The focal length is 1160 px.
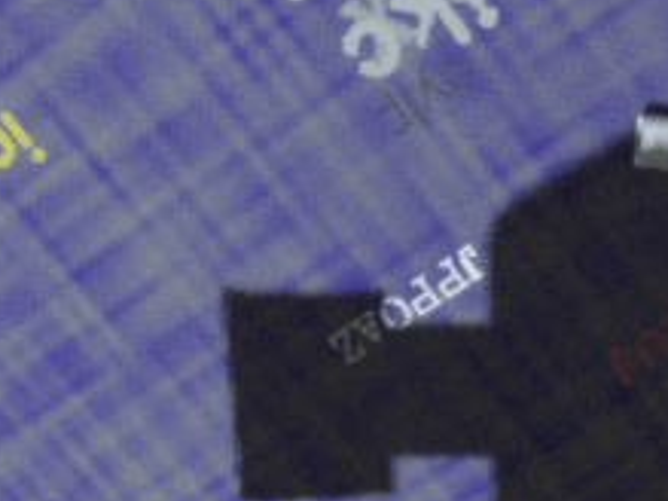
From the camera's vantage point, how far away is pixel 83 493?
0.176 meters

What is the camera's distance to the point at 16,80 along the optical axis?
15.6cm

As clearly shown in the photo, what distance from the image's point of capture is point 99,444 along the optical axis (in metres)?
0.173

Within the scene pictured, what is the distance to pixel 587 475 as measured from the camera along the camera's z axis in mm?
164
